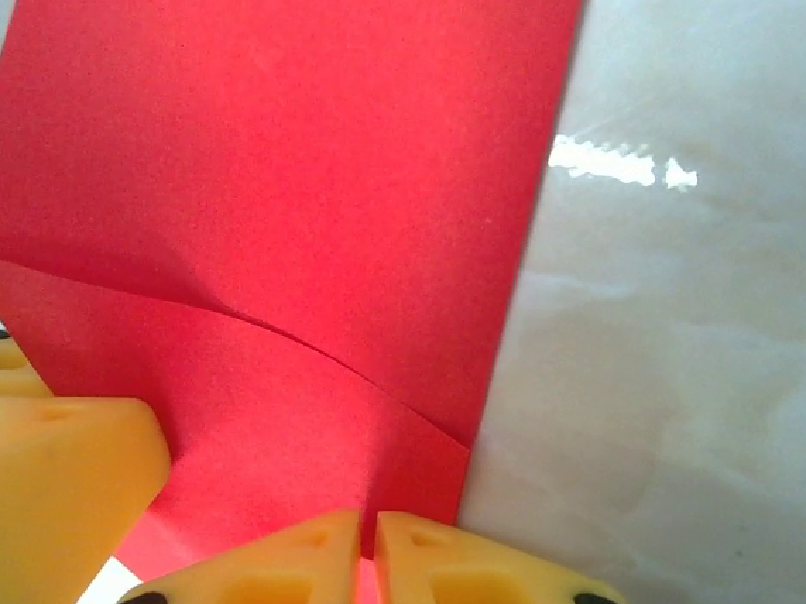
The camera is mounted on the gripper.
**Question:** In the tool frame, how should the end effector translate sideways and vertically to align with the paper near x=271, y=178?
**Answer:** left 1.5 centimetres, then up 5.6 centimetres

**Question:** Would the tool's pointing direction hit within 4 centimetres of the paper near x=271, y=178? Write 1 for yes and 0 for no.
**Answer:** 0

